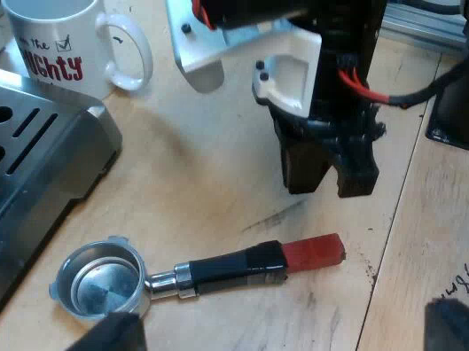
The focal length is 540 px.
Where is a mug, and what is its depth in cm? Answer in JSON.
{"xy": [63, 39], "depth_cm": 44.6}
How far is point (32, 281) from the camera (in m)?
0.404
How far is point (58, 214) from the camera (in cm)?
40.8
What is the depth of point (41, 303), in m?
0.395
